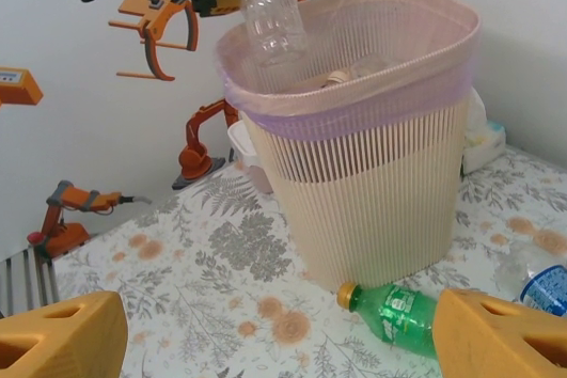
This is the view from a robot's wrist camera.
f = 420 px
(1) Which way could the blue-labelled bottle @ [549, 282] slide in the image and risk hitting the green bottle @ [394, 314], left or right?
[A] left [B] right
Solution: [A] left
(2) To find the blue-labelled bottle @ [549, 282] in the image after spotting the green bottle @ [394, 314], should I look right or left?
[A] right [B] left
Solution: [A] right
